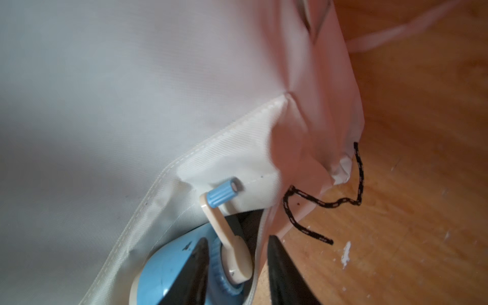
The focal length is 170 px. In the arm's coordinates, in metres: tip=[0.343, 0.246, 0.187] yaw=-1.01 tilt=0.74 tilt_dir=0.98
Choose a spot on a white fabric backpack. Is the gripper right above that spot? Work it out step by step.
White fabric backpack: pixel (132, 79)
Where the gripper would land: (280, 209)
Error right in the image ≈ -0.026 m
Error up in the image ≈ 0.068 m
Image right, in the arm's axes = (cos(yaw), sin(yaw)) = (cos(-1.01), sin(-1.01)) = (0.532, -0.847)
Image up, in the arm's axes = (-sin(yaw), cos(yaw)) = (0.847, 0.532)
Move = error right × image right + error up × image up = -0.026 × (0.532, -0.847) + 0.068 × (0.847, 0.532) = (0.044, 0.058) m
Goal = tip + move = (0.343, 0.246) + (0.044, 0.058) = (0.387, 0.304) m
Distance to move = √(0.044² + 0.058²) = 0.073 m
Lined up (within 0.02 m)? 0.073 ≥ 0.02, so no
